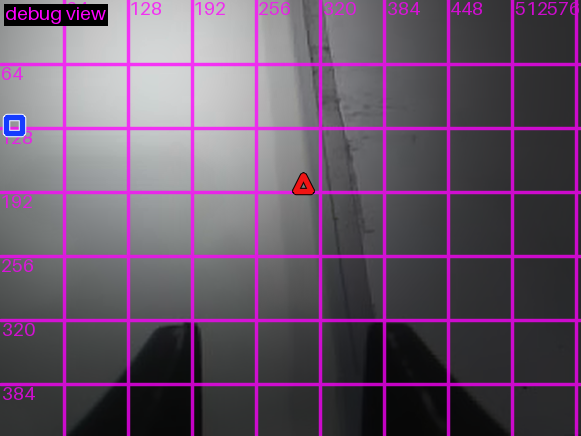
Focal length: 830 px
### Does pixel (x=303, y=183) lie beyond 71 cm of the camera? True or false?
False.

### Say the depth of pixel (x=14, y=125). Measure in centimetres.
About 41.7 cm.

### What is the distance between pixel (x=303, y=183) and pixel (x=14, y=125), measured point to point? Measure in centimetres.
About 15.2 cm.

